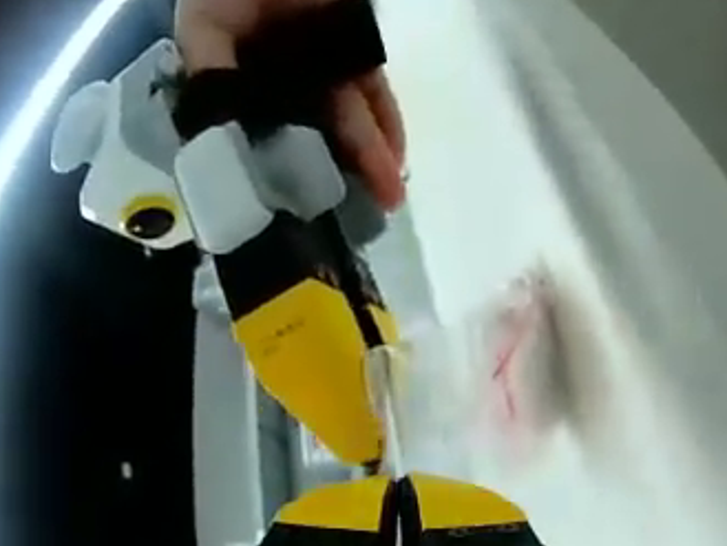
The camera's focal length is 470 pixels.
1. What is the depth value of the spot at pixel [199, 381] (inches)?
130.3 inches
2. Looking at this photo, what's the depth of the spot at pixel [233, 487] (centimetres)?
284.8 centimetres
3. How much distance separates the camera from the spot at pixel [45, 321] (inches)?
86.9 inches
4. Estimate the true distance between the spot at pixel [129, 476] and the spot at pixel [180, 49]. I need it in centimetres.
295.0 centimetres
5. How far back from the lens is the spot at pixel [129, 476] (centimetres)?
241.2 centimetres
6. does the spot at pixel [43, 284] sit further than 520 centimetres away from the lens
nope
